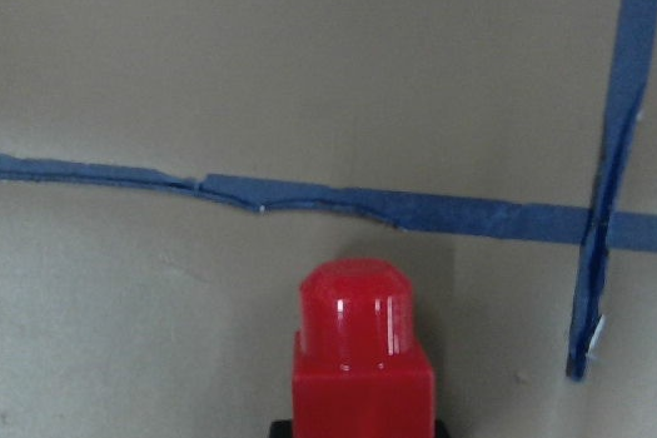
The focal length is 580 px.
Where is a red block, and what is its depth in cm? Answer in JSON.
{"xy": [363, 377], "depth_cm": 12.6}
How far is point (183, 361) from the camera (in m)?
0.16
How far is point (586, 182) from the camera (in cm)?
15.3
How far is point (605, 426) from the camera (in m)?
0.17
